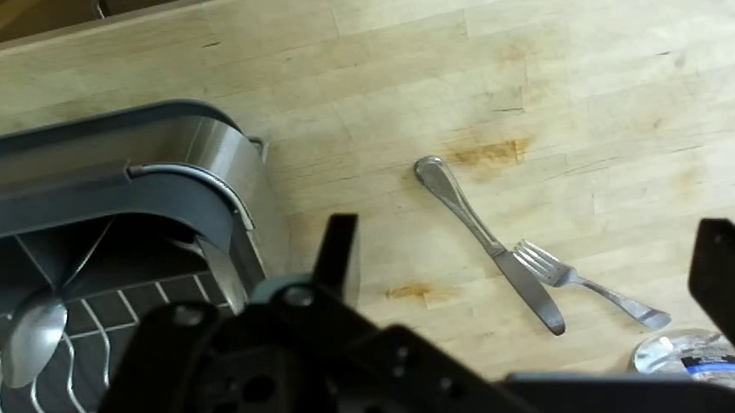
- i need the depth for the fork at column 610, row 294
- 58.8cm
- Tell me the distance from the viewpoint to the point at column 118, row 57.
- 44.4cm
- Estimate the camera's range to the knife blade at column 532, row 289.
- 58.0cm
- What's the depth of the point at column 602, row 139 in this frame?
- 49.5cm
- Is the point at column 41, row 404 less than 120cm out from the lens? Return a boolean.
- true
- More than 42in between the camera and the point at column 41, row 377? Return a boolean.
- false
